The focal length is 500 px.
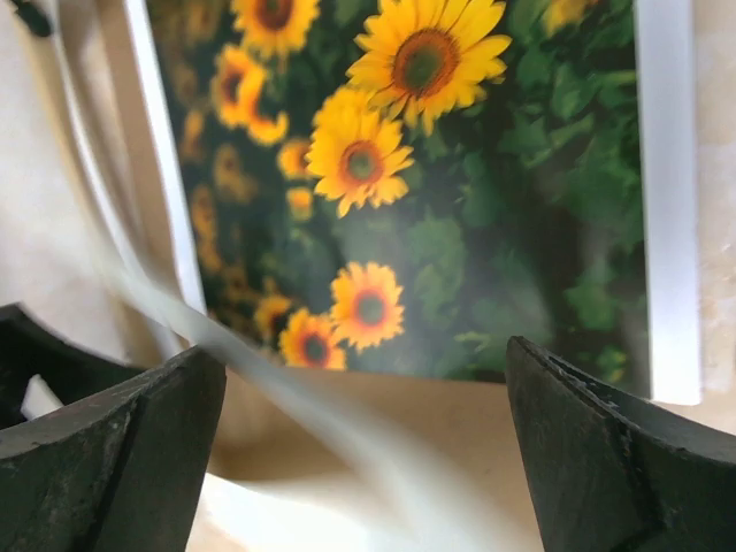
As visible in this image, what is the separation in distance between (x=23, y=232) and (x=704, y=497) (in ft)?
1.84

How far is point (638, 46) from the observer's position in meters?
0.18

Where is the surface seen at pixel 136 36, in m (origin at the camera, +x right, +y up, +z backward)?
(-0.151, 0.156, -0.325)

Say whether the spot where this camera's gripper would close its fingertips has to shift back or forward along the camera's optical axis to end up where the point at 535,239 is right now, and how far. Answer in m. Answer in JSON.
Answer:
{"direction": "forward", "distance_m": 0.064}

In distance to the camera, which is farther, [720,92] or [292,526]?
[292,526]

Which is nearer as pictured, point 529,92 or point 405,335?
point 529,92

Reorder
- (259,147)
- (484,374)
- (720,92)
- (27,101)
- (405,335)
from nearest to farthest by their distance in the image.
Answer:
(720,92) < (484,374) < (405,335) < (259,147) < (27,101)

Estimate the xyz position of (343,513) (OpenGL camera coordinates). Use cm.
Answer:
(-1.6, -15.2, -31.7)

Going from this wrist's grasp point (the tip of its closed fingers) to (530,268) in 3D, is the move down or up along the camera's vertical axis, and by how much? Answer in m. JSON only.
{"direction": "up", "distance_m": 0.025}

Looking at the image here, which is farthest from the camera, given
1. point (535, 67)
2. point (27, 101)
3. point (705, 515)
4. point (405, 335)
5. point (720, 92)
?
point (27, 101)

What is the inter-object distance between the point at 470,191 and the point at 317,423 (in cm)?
17.5

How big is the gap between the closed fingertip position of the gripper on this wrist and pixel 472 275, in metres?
0.10

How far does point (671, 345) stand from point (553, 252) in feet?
0.19

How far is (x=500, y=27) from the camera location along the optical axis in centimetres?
20.2

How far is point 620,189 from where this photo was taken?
0.19 metres

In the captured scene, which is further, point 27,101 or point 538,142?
point 27,101

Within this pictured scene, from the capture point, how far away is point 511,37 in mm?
200

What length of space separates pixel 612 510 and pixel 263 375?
27.0 cm

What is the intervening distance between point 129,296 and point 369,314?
0.755 ft

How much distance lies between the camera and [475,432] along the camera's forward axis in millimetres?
250

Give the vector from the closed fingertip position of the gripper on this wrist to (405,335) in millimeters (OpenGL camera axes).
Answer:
(21, -10, -112)

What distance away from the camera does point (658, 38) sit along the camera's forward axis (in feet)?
0.57

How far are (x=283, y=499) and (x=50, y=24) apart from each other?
38.3 centimetres

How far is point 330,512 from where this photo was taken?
323mm

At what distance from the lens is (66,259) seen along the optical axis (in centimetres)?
44.2

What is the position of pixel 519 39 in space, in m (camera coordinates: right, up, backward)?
(0.061, 0.095, -0.199)

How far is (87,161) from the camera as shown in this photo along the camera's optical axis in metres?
0.39
